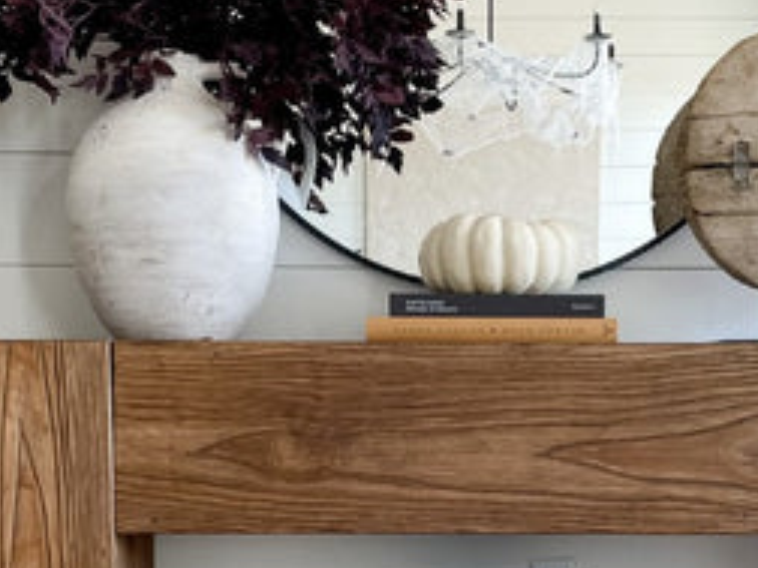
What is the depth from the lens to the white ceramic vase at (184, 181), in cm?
180.6
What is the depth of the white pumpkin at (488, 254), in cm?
188.7
